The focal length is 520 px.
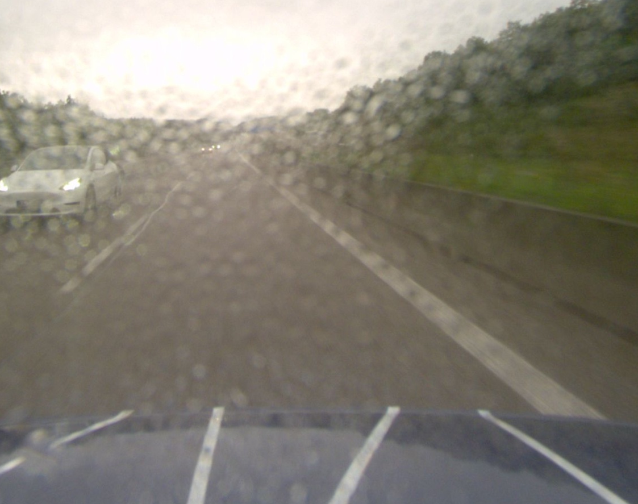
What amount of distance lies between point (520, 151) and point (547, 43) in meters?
29.0

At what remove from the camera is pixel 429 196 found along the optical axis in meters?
8.44

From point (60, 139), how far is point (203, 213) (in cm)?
3740

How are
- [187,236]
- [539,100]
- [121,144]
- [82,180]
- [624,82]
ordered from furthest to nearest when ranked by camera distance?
1. [121,144]
2. [539,100]
3. [624,82]
4. [82,180]
5. [187,236]

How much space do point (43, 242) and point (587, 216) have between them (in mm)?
8128

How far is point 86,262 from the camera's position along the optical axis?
7181 millimetres

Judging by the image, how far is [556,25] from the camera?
64.0 m

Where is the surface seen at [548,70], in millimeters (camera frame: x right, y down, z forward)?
(27793, -22916, 67921)

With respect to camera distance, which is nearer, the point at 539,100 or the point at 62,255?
the point at 62,255

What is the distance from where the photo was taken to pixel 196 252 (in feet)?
25.9

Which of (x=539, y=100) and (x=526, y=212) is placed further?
(x=539, y=100)

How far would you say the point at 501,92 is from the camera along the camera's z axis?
226 ft

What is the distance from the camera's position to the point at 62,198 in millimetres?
9330

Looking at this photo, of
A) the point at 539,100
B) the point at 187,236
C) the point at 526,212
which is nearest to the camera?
the point at 526,212

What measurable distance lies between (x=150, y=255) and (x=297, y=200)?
7482mm

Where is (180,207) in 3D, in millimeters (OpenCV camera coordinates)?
(-3713, -1159, 13298)

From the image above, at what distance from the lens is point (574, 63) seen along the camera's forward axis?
67.4 metres

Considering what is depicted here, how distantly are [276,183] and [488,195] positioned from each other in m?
13.5

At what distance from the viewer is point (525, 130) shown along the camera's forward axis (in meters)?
52.1

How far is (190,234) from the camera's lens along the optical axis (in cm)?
943

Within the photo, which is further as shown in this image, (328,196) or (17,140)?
(17,140)

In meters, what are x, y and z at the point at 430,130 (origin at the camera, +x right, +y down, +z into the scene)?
(15.60, -18.00, 78.27)

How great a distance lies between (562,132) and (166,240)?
41.7 m
